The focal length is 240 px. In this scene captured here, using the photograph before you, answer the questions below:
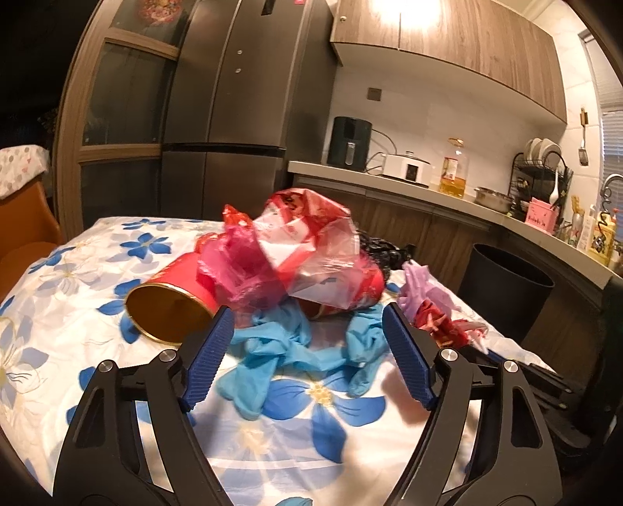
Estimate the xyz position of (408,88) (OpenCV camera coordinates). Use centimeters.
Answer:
(63.4, -102.0, 116.6)

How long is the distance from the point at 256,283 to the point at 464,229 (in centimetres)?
96.3

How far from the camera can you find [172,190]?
1.044 meters

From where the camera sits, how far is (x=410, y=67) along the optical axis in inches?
38.97

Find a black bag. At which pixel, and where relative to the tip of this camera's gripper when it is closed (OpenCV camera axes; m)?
(382,249), offset (0.099, -0.032, 0.181)

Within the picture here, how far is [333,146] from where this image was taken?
1199 mm

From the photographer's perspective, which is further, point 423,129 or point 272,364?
point 423,129

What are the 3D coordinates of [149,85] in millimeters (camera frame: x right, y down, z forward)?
(-857, -872, 829)

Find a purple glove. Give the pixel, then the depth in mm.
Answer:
(421, 288), 229 mm

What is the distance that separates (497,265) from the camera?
0.322 m

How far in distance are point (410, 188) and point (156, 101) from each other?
1388mm

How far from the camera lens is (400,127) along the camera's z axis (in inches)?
49.83

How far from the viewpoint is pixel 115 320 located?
158mm

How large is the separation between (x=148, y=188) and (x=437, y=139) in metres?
1.738

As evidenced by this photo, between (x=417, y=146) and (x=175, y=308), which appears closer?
(x=175, y=308)

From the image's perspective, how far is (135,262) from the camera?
263mm

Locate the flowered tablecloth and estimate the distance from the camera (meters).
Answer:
[273,440], 0.111 meters

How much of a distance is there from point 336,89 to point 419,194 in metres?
0.965

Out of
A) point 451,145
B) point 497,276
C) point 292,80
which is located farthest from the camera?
point 451,145

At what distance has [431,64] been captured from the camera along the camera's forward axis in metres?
0.869
